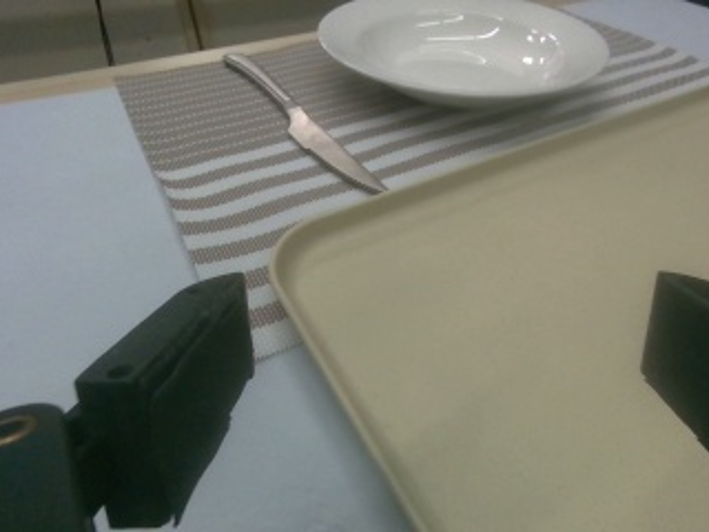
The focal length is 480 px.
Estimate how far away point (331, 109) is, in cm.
33.4
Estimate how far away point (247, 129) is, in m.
0.311
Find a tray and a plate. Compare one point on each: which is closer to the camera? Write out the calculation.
Tray: at (552, 333), depth ~ 19.9 cm
Plate: at (464, 45), depth ~ 40.3 cm
Comparison: 19.9 < 40.3
Closer: tray
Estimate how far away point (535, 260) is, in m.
0.229
